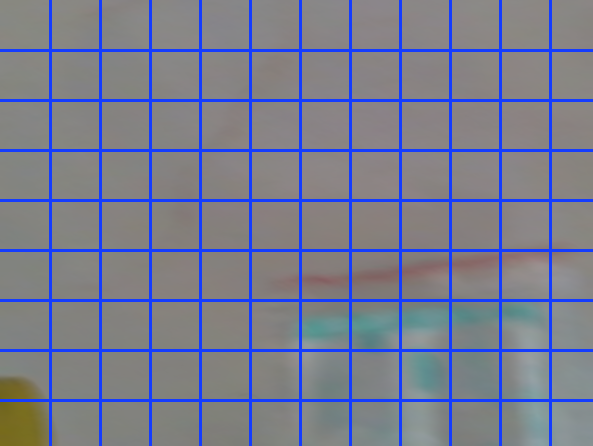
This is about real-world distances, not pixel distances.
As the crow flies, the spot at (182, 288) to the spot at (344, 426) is 75 millimetres.
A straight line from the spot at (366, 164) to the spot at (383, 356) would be 70 millimetres long.
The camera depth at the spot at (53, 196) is 274 millimetres.
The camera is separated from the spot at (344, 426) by 182 millimetres.
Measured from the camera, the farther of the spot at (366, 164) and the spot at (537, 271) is the spot at (366, 164).
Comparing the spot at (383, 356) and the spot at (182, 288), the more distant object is the spot at (182, 288).
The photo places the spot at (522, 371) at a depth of 174 millimetres.
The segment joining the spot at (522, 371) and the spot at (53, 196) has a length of 192 millimetres.
